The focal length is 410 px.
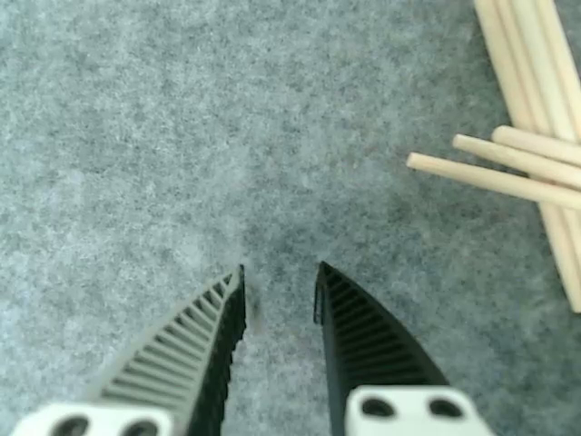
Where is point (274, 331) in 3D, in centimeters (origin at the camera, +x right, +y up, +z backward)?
(-0.5, -3.9, -14.1)

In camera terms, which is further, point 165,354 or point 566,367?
point 566,367

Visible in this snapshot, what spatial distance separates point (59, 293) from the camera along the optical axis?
0.147 meters

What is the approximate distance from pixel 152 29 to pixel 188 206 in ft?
0.205

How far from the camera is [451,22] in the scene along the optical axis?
13.4 cm

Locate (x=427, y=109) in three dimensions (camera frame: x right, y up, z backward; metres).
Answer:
(0.045, 0.036, -0.135)

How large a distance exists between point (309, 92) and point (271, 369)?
3.75 inches

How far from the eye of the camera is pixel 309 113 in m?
0.138

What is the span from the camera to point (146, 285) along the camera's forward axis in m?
0.144

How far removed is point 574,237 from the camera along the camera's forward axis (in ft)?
0.414

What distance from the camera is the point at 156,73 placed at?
143mm

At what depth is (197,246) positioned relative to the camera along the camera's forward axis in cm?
14.2

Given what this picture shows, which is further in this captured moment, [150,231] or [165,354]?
[150,231]

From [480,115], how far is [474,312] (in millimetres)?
64

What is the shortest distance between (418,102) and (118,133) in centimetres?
10.3

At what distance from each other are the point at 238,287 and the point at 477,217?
81mm

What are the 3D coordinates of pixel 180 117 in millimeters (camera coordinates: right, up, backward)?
(-38, 35, -142)

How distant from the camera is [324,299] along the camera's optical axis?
11.6 centimetres

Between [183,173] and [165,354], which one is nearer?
[165,354]

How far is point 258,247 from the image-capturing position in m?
0.140

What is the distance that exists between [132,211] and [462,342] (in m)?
0.120
